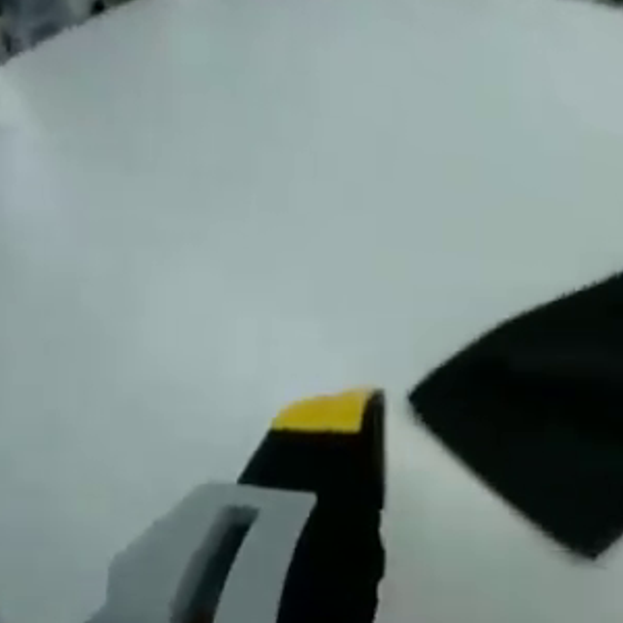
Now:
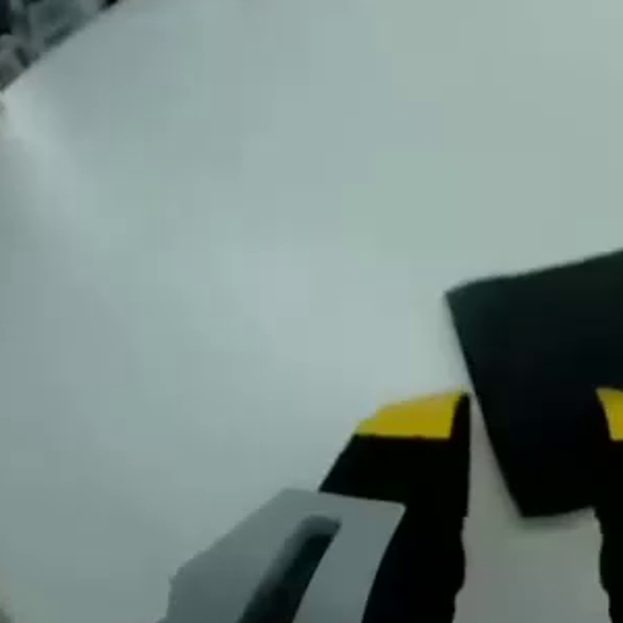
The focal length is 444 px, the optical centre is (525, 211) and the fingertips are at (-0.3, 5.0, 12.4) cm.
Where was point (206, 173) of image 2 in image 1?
[177, 184]
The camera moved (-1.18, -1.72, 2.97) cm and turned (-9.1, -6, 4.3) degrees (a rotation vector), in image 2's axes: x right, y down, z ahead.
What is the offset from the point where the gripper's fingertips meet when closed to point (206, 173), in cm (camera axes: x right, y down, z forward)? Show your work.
Match in image 1: (177, 184)
Lens distortion: too large to triangulate
Depth ≈ 21.3 cm
Right of the camera ≈ -18.9 cm
Down from the camera ≈ -2.3 cm
From the fingertips = (right, down, depth) - fingertips = (-18.9, -2.3, 21.3) - (-0.3, 5.0, 12.4) = (-18.6, -7.3, 8.9) cm
Is that point where the fingertips would close? no
